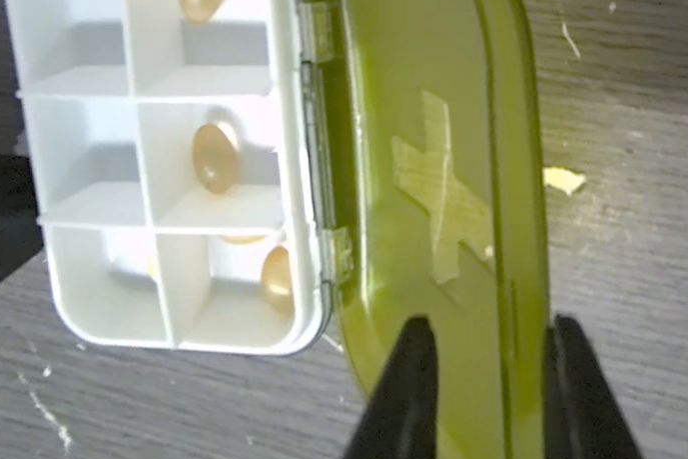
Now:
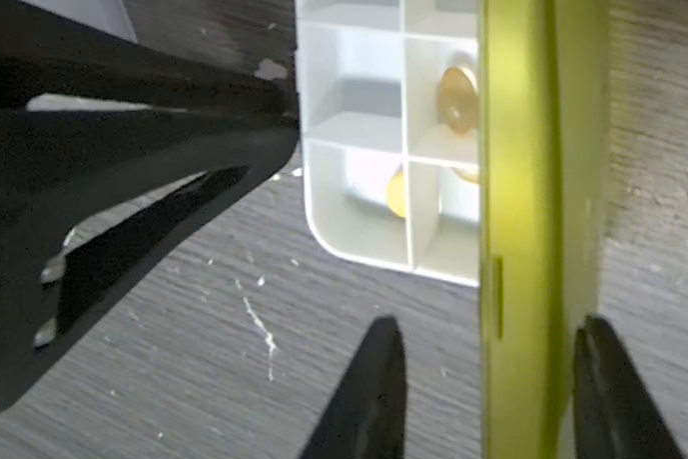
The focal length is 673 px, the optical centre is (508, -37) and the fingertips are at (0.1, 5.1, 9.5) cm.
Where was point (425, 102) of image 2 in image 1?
[174, 167]
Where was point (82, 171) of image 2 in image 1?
out of view
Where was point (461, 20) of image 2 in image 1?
[215, 73]
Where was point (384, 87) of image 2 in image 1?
[142, 152]
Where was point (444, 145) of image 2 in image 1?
[205, 209]
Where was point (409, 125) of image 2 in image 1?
[152, 196]
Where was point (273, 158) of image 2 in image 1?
[18, 245]
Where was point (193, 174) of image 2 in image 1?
out of view
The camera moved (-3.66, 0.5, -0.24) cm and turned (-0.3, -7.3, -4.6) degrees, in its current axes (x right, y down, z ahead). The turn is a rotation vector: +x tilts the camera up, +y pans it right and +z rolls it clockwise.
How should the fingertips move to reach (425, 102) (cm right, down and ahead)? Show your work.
Match in image 1: (174, 167)
Lens distortion: small
Corrected for the turn = (174, 167) rotated by (0.3, 7.3, 4.6) degrees = (261, 130)
Parallax in x = 261 - 425 = -164 px
Pixels from centre = 261 - 508 = -247 px
Depth = (focal length × move right - pixels from centre × move ahead) / parallax = (673 × (-3.66) - (-247) × (-0.24)) / (-164) = (-2463.18 - 59.28) / (-164) = -2522.46 / (-164) = 15.4 cm
Right of the camera ≈ -1.9 cm
Down from the camera ≈ 3.0 cm
From the fingertips = (right, down, depth) - fingertips = (-1.9, 3.0, 15.4) - (0.1, 5.1, 9.5) = (-2.0, -2.1, 5.9) cm
If I closed now, would that point be between the fingertips? no
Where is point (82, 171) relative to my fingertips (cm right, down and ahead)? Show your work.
Match in image 1: out of view, so can't triangulate
Depth by eye ≈ 12.7 cm
Right of the camera ≈ -8.0 cm
Down from the camera ≈ 3.7 cm
From the fingertips = (right, down, depth) - fingertips = (-8.0, 3.7, 12.7) - (0.1, 5.1, 9.5) = (-8.1, -1.4, 3.2) cm
If I closed now, would that point be between the fingertips? no
